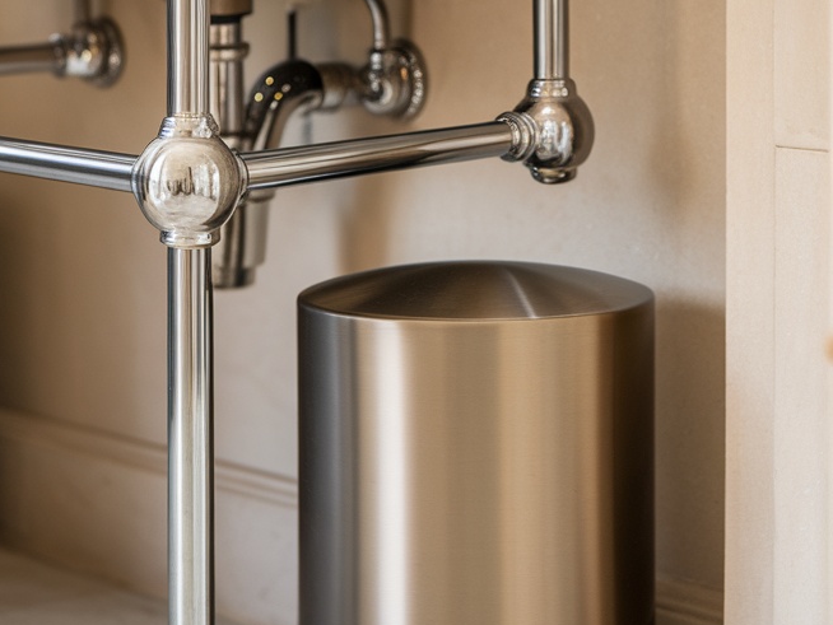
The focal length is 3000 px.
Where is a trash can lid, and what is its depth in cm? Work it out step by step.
Position in the image: (475, 290)
Edges: (298, 298), (650, 290)
Size in the image = √((650 − 298)² + (298 − 290)²) = 352 px
Real size ≈ 17.4 cm
Depth = focal length × real size / size in the image = 3000 × 17.4 / 352 = 148.3 cm
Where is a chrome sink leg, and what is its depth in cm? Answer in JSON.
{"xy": [186, 236], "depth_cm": 138.0}
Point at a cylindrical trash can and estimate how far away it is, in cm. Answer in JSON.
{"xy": [478, 558], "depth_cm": 143.7}
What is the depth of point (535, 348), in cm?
143.7
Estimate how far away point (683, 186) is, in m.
1.573
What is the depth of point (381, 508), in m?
1.449
